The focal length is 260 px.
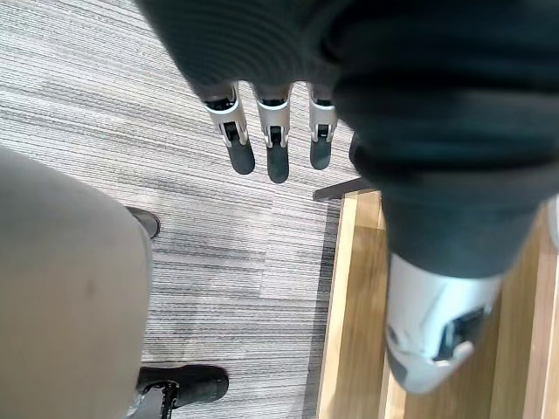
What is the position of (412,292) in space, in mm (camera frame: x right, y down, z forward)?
(31, 19, 66)

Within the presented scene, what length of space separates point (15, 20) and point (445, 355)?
0.710m

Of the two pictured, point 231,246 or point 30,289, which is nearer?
point 30,289

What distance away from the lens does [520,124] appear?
0.043 m

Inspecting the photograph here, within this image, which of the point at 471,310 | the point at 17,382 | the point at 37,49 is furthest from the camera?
the point at 37,49

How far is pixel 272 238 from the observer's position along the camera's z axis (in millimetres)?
569

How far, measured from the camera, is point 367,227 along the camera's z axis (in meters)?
0.518

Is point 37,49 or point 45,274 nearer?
point 45,274

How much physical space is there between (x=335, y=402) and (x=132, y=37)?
771 mm

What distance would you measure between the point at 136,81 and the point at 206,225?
0.290 metres

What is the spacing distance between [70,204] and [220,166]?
0.396 metres

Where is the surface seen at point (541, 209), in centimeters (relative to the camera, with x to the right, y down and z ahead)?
(21.7, -0.6, 22.5)

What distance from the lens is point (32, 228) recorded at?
0.122 metres

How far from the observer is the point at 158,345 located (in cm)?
49.4

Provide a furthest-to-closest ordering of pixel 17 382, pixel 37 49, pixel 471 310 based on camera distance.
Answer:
pixel 37 49 → pixel 17 382 → pixel 471 310

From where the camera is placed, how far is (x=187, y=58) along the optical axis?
2.77 inches

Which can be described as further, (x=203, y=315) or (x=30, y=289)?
(x=203, y=315)

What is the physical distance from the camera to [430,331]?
65 millimetres

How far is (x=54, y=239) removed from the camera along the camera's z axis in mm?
130

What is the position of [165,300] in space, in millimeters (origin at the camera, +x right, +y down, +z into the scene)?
(-230, 158, 496)

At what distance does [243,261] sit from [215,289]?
0.077 m

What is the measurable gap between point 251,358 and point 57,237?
51.3 cm

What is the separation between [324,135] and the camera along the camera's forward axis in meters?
0.162
